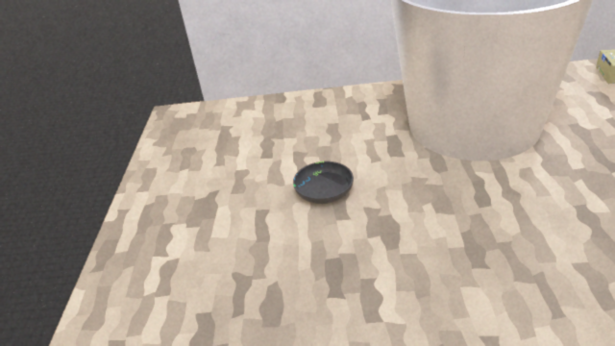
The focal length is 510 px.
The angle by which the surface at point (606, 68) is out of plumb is 0 degrees.
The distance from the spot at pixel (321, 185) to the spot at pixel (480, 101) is 20 centimeters.
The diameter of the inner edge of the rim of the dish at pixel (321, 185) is 7 centimeters.
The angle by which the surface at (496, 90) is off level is 82 degrees.
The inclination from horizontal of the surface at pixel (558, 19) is 83 degrees.
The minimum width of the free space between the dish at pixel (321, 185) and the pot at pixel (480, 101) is 11 centimeters.
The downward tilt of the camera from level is 37 degrees.
